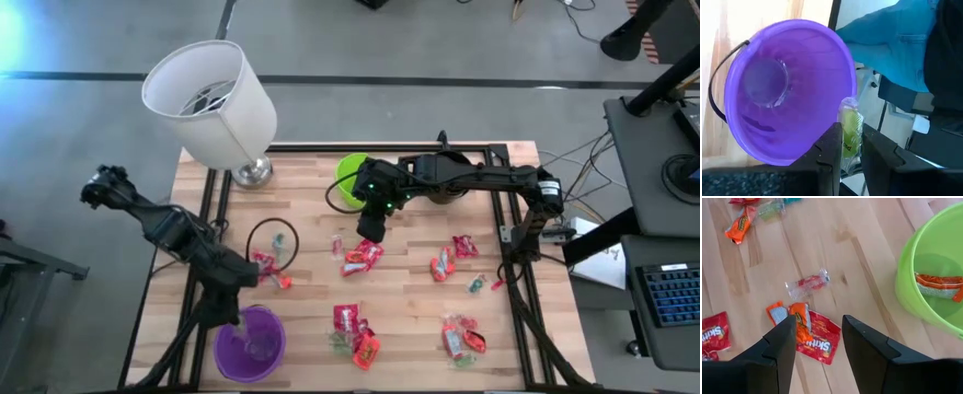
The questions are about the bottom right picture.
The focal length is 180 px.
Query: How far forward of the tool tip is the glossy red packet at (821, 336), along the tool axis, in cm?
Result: About 15.8 centimeters.
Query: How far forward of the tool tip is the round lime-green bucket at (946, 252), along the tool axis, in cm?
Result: About 18.8 centimeters.
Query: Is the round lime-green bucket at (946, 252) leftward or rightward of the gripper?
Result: Right, I think.
